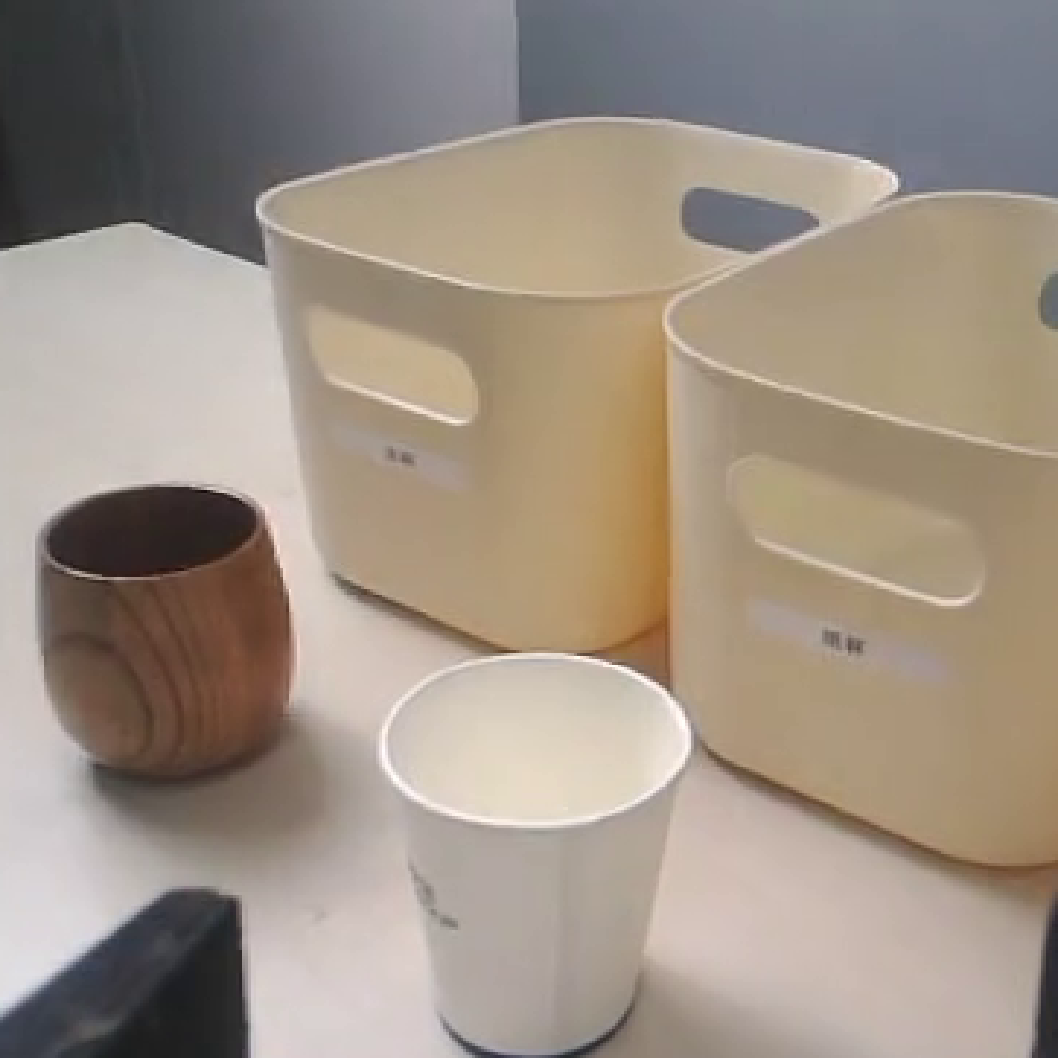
Let me know whether the paper cup @ column 529, row 765 exceeds 30 mm in width. Return a boolean.
true
So how long's the paper cup @ column 529, row 765? Use millimetres. Just the number.
101
Compute the depth of the paper cup @ column 529, row 765 in camera coordinates. Use millimetres. Just the number.
384
